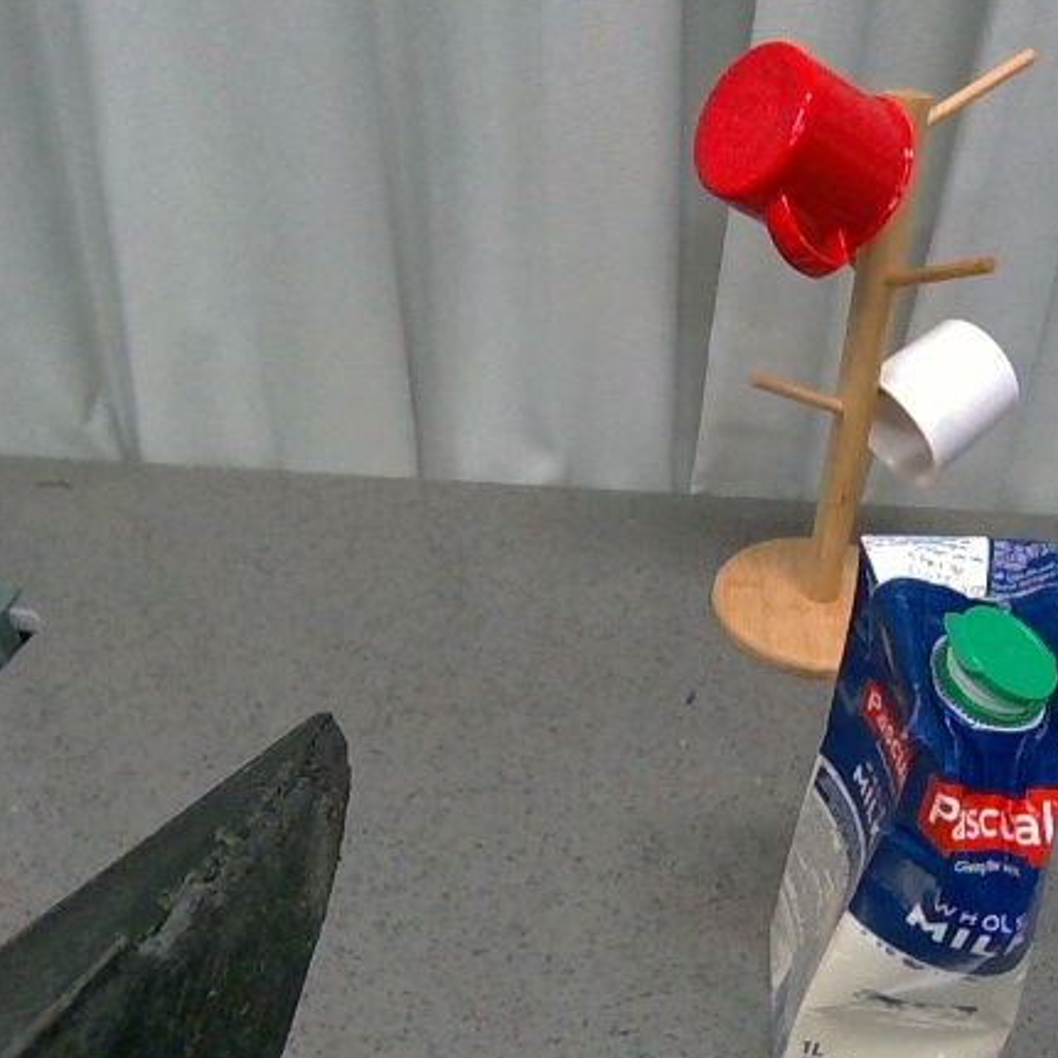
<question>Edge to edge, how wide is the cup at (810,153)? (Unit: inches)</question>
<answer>3.5in</answer>
